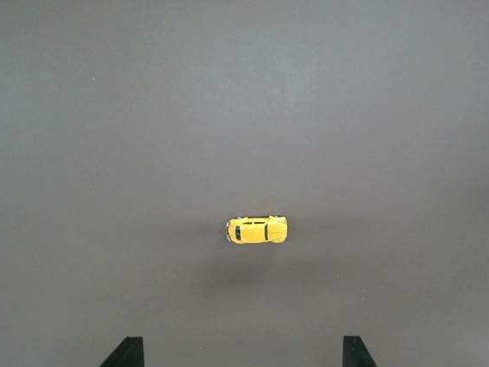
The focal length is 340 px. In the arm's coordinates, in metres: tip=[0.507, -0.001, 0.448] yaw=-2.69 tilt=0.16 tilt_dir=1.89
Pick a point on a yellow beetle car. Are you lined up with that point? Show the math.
Yellow beetle car: pixel (264, 229)
Spot straight below the gripper: (264, 186)
Offset right in the image ≈ -0.001 m
Offset up in the image ≈ -0.069 m
Image right, in the arm's axes = (cos(yaw), sin(yaw)) = (cos(-2.69), sin(-2.69)) = (-0.900, -0.436)
Image up, in the arm's axes = (-sin(yaw), cos(yaw)) = (0.436, -0.900)
Move = offset right × image right + offset up × image up = -0.001 × (-0.900, -0.436) + (-0.069) × (0.436, -0.900) = (-0.029, 0.063) m
Goal = tip + move = (0.507, -0.001) + (-0.029, 0.063) = (0.478, 0.062) m
Length of the move = √((-0.029)² + 0.063²) = 0.069 m
Lined up (within 0.02 m)? 0.069 ≥ 0.02, so no
